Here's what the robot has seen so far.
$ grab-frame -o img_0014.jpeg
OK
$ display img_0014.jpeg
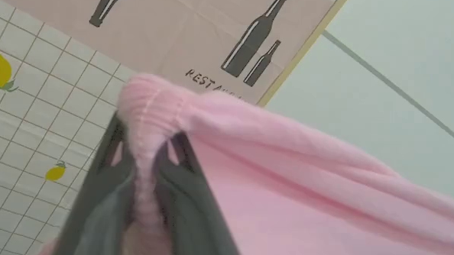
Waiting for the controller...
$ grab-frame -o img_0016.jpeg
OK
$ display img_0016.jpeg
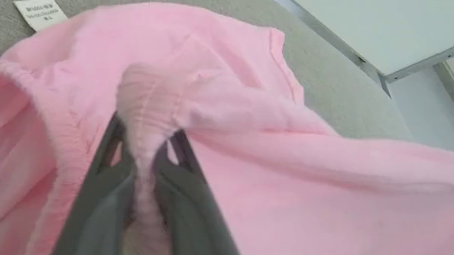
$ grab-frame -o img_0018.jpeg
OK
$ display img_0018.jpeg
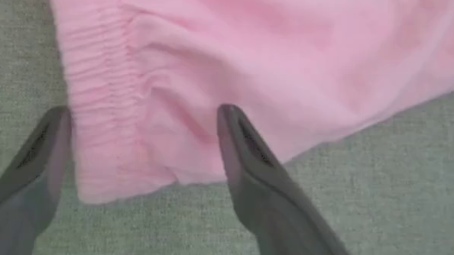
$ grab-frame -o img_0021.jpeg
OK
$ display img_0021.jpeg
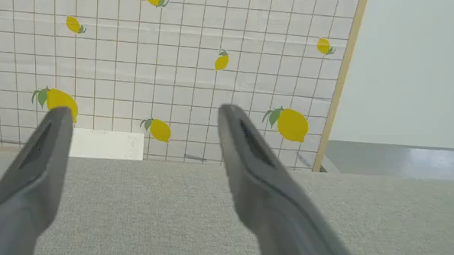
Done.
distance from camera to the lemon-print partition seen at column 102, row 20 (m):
0.796
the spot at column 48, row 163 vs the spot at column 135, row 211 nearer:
spot at column 48, row 163
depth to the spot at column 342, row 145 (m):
1.281
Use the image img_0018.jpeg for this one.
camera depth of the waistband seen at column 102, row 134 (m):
0.108
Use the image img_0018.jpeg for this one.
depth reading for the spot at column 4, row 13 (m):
0.118
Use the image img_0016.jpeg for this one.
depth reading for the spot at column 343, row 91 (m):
0.541
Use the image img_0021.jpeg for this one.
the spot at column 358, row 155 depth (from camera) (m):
1.286
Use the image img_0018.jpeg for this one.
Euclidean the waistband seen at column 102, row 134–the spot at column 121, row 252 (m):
0.048
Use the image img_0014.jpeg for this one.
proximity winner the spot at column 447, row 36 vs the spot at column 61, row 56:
spot at column 61, row 56
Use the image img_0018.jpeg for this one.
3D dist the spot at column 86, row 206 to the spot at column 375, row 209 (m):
0.119
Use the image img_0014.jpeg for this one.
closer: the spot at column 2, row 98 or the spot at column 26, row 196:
spot at column 2, row 98
